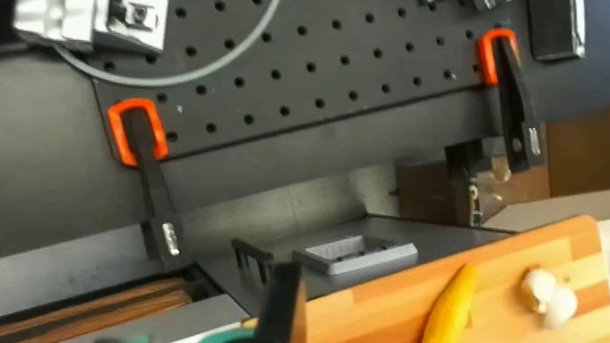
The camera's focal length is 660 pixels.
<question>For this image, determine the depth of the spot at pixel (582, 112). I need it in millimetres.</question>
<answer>approx. 529 millimetres</answer>
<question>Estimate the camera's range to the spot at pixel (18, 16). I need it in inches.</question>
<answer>approx. 15.1 inches</answer>
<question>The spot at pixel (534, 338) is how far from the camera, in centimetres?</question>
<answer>approx. 65.8 centimetres</answer>
